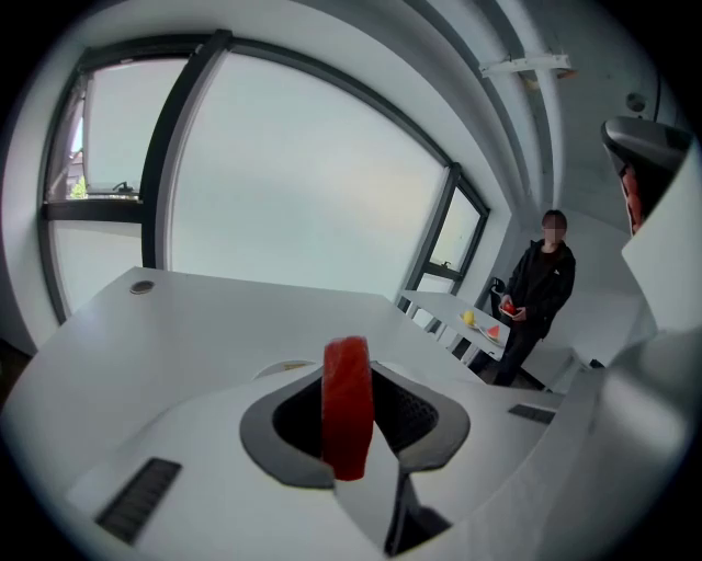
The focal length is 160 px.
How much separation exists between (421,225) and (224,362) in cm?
137.3

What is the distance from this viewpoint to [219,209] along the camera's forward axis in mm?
588

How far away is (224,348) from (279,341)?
105mm

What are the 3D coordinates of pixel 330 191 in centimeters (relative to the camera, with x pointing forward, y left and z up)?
(79.1, 10.8, 46.6)

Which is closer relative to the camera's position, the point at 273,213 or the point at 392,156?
the point at 273,213

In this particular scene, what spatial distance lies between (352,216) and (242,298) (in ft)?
2.40

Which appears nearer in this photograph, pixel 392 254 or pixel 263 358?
pixel 263 358

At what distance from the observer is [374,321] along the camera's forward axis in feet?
1.64

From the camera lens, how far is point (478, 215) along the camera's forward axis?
4.929 feet

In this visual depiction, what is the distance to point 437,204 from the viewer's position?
1.15m

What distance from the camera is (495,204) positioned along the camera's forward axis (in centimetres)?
130.6

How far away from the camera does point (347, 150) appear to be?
2.394ft

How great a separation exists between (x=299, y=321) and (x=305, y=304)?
87mm

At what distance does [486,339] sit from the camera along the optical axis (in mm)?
617

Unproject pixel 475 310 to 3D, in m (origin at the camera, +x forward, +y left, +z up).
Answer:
(1.043, -0.909, -0.218)

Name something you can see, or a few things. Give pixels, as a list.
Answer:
- standing person [536, 297]

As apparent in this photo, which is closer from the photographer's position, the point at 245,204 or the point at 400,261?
the point at 245,204

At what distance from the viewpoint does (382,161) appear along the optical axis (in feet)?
2.75
